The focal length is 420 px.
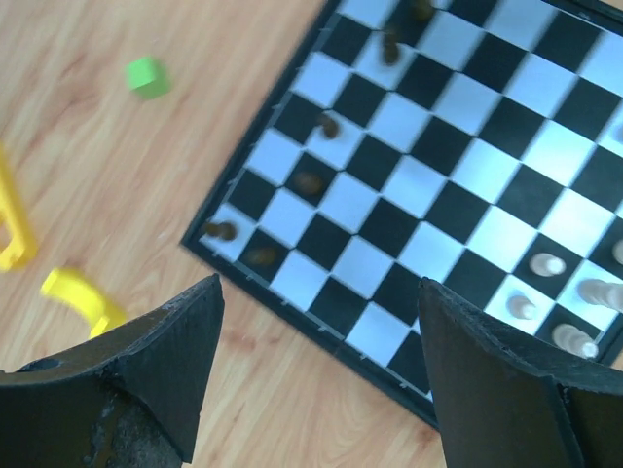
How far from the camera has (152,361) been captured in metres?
0.087

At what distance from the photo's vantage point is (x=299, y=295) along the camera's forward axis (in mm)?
328

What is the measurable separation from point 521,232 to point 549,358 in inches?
9.22

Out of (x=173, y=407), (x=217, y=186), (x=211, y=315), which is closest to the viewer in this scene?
(x=173, y=407)

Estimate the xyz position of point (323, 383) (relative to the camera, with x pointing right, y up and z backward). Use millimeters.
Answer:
(10, -122, -341)

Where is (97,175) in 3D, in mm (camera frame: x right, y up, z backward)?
(-203, 55, -405)

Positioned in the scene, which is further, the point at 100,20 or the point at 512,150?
the point at 100,20

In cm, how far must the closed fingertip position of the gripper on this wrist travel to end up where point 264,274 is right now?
19.2

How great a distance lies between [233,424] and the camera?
0.358 m

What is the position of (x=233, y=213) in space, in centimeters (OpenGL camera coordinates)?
(-6.4, 1.7, -34.6)

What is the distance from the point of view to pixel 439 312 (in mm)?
121

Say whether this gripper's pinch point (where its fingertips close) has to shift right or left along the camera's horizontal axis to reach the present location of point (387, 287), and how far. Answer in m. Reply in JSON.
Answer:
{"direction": "right", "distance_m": 0.054}

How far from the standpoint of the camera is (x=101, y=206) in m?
0.402

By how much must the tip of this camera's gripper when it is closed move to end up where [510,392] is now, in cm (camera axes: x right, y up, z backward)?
(3.4, -1.1, 7.2)

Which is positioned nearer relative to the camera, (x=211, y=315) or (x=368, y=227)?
(x=211, y=315)

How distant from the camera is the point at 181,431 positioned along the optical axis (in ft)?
0.347

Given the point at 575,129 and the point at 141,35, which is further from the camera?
the point at 141,35

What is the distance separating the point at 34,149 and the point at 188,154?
17.1cm

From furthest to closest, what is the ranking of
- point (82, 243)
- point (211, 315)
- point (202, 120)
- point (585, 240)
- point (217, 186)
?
point (82, 243) → point (202, 120) → point (217, 186) → point (585, 240) → point (211, 315)

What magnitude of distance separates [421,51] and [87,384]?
32.0cm

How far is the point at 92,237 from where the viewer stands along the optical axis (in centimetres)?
40.3

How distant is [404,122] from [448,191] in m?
0.062

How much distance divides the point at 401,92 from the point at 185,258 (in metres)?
0.230

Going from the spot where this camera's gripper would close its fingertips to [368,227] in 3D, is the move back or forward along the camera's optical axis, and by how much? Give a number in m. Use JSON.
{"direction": "forward", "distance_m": 0.168}

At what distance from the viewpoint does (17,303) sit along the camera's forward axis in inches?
16.53

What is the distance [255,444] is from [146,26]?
1.280ft

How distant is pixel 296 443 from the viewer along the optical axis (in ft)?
1.128
